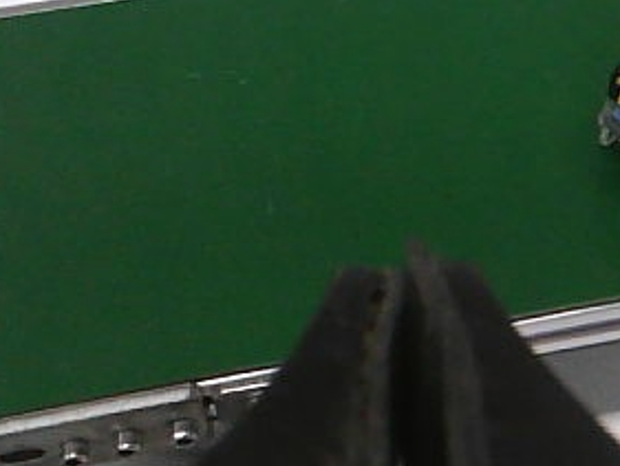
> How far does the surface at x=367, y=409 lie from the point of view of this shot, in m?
0.09 m
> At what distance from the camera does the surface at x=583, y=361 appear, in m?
0.32 m
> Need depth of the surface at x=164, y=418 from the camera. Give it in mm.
300 mm
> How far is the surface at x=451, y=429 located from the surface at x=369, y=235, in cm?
23 cm
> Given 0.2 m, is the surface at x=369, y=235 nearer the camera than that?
No
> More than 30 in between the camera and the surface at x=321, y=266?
No
